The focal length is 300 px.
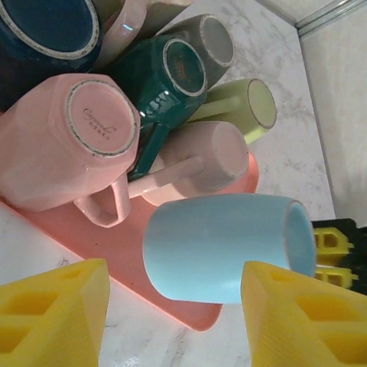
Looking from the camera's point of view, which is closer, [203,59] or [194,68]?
[194,68]

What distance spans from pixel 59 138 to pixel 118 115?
0.04 metres

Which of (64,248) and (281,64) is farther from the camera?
(281,64)

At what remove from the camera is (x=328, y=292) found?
7.1cm

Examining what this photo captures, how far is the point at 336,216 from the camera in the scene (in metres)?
0.77

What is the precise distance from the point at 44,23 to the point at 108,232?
0.18 meters

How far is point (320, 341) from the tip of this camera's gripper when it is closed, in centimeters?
4.9

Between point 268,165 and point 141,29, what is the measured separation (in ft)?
1.10

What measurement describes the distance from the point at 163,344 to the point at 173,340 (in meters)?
0.01

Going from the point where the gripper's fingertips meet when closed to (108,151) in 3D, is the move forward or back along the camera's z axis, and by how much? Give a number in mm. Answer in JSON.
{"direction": "forward", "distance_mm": 76}

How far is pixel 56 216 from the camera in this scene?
0.25 metres

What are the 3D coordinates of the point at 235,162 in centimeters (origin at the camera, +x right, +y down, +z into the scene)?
(4.7, -1.9, 27.4)

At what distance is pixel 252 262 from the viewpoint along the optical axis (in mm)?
89

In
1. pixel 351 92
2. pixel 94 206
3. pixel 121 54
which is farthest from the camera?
pixel 351 92

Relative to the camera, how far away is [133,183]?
266 millimetres

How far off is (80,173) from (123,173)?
0.04m

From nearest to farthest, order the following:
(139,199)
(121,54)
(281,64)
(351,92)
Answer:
1. (121,54)
2. (139,199)
3. (281,64)
4. (351,92)

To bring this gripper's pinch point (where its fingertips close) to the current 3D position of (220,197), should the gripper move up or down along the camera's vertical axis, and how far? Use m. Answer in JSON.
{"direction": "up", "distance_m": 0.019}

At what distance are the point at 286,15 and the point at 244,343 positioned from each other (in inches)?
28.78

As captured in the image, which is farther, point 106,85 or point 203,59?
point 203,59

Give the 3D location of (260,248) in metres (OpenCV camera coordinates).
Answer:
(0.045, 0.038, 0.177)

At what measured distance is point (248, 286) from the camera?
0.09 metres

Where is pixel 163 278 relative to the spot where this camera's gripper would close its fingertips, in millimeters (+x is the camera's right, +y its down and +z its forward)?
(-12, 39, 121)

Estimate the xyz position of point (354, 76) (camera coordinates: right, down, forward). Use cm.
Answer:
(41.2, -25.6, 72.6)

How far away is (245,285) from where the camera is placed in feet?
0.30

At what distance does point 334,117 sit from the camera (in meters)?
0.76

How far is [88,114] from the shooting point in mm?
168
